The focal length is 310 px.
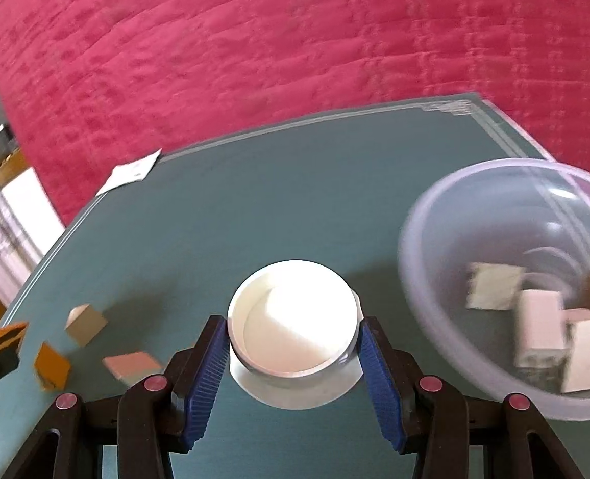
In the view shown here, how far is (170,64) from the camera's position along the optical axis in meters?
0.529

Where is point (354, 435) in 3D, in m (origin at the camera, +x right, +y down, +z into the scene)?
(0.032, 0.105, 0.143)

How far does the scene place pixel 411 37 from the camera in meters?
0.449

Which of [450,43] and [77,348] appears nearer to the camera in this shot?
[77,348]

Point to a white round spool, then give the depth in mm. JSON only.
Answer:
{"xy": [293, 326], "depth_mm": 113}

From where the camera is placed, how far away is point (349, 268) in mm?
239

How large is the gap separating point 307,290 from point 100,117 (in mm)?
747

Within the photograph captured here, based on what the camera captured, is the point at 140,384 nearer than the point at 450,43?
Yes

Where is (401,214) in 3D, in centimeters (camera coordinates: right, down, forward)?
(9.5, -2.2, 26.9)

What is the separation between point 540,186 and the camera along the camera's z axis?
216 mm

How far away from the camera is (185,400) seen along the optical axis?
6.7 cm

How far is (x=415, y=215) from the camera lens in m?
0.210

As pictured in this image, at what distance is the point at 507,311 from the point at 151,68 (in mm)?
697

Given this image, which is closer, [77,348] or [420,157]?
[77,348]

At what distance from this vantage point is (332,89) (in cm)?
53.4

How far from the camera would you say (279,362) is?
0.105 m

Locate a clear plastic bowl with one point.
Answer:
[444,222]

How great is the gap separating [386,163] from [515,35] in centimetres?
43.5

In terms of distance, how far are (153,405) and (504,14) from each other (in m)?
0.691
